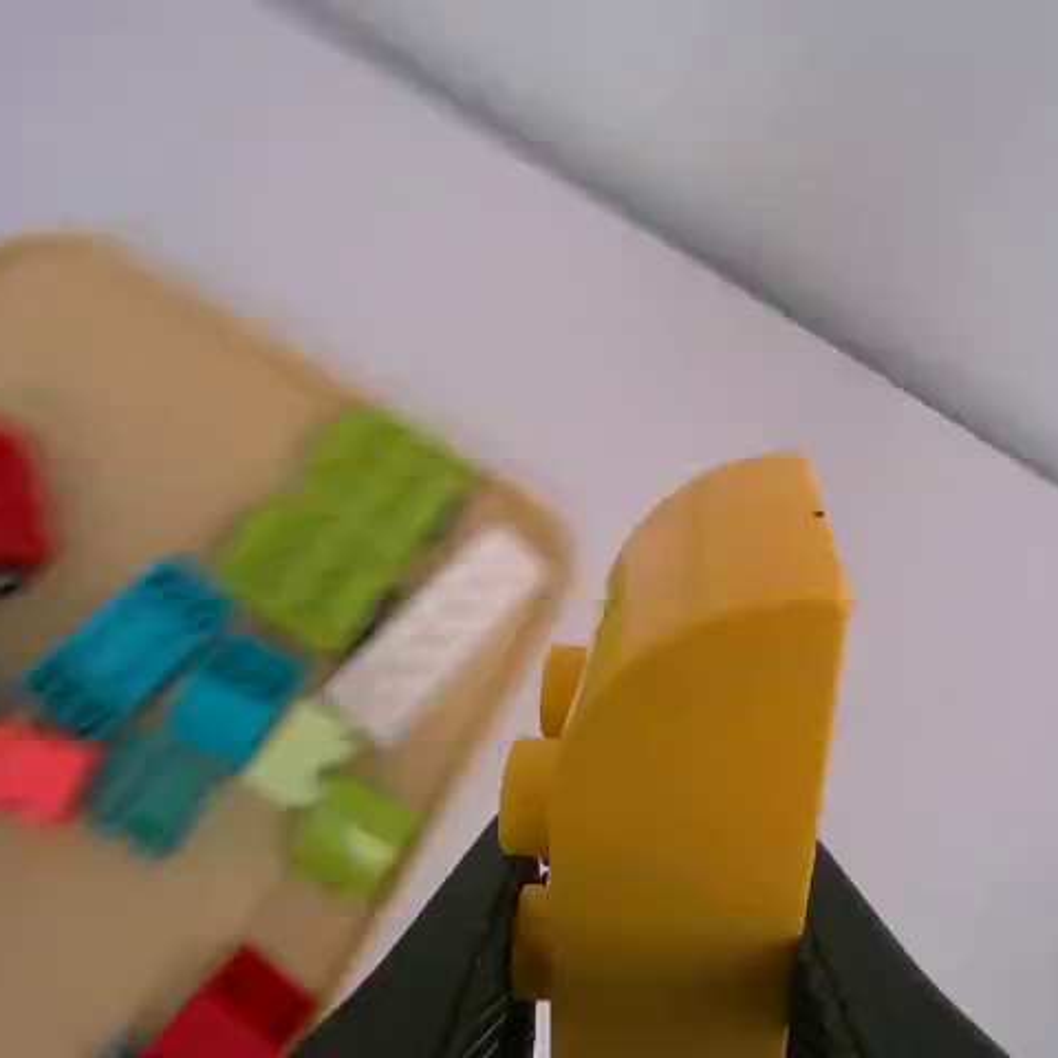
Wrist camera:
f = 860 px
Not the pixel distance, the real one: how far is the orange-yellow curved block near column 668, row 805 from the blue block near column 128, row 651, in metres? They're about 0.287 metres apart.
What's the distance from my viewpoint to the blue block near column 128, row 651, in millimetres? The blue block near column 128, row 651 sits about 288 millimetres away.
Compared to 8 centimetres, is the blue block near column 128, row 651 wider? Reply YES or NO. NO
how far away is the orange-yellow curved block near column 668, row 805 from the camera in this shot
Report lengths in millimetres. 61 millimetres.
